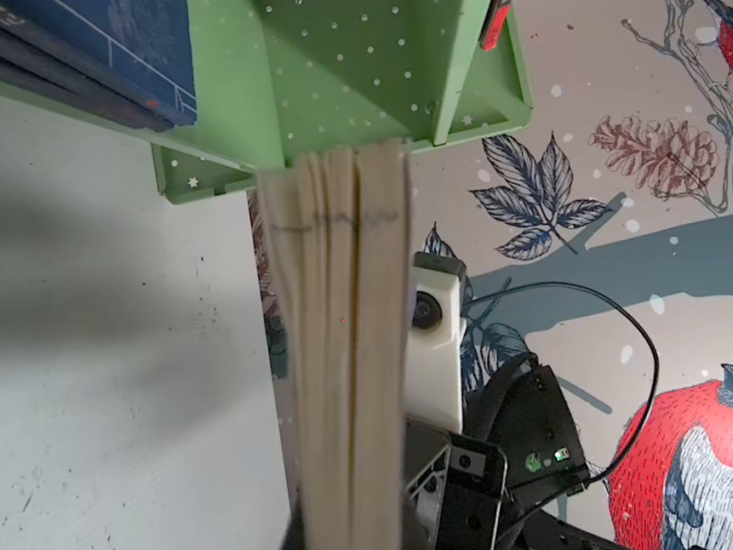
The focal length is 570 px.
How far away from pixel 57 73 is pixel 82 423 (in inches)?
10.82

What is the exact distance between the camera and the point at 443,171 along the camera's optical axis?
857mm

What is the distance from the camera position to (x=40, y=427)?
340mm

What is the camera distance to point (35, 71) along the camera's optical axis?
159 millimetres

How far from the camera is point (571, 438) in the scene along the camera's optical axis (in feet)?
1.177

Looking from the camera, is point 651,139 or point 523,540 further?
point 651,139

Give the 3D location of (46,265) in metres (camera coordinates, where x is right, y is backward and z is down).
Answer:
(-0.201, -0.358, -0.007)

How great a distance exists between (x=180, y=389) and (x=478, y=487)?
1.054ft

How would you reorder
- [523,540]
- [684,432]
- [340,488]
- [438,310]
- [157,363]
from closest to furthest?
[340,488]
[438,310]
[523,540]
[157,363]
[684,432]

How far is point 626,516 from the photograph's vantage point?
826 mm

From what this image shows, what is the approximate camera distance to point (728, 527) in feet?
2.662

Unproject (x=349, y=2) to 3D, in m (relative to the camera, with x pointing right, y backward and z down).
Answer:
(-0.016, -0.518, -0.243)

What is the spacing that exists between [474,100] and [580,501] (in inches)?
22.31

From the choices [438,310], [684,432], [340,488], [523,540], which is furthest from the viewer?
[684,432]

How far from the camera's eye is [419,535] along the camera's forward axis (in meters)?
0.088

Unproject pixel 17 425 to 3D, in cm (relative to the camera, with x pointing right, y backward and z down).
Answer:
(-18.9, -32.0, 7.4)

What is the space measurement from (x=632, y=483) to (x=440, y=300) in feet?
2.185

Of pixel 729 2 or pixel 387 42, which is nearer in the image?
pixel 387 42

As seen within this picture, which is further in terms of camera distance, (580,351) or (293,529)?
(580,351)

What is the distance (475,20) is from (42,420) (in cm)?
31.4

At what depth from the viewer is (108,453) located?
0.408 m

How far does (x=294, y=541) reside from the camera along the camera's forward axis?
86 millimetres

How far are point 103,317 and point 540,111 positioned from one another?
66.8 cm
